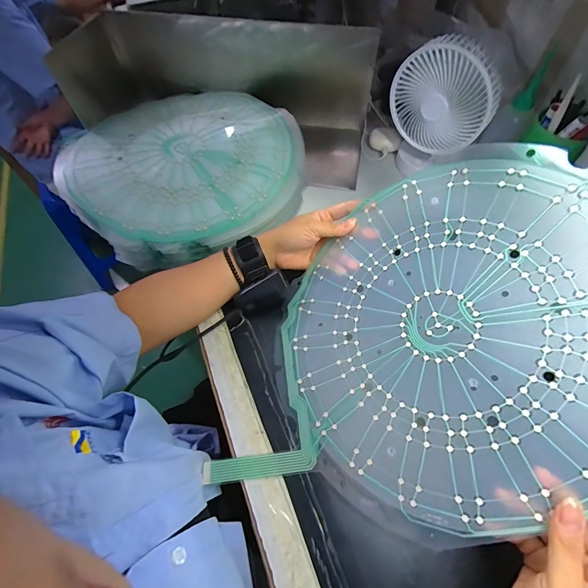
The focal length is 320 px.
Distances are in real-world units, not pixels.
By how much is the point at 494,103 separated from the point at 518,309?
29.7 cm

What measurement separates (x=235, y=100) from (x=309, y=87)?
145mm

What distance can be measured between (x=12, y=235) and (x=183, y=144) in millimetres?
1096

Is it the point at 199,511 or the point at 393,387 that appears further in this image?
the point at 393,387

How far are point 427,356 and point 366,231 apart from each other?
0.551 ft

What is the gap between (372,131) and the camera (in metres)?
0.601

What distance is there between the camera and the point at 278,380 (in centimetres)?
38.4

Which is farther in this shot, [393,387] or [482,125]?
[482,125]

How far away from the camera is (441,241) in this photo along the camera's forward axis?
1.123ft

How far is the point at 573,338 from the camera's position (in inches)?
10.37

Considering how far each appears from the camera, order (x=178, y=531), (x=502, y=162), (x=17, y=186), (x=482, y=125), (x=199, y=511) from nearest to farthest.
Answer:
(x=178, y=531) → (x=199, y=511) → (x=502, y=162) → (x=482, y=125) → (x=17, y=186)

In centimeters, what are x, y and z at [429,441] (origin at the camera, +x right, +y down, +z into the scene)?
(12.5, 13.5, 29.4)

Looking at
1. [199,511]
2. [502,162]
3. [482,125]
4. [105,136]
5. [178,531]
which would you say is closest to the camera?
[178,531]

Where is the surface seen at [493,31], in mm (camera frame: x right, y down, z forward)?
(305, -402, 490)

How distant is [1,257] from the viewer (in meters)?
1.220

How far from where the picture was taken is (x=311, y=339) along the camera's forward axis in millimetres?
393

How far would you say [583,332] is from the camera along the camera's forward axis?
0.261 meters

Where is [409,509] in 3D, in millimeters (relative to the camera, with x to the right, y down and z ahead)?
(103, 192, 284)

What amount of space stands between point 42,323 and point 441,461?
1.248 feet

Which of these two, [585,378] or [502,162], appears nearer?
[585,378]

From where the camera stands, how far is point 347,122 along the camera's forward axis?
635 mm

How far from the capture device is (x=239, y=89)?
621 millimetres

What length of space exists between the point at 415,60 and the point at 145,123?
43.7 cm
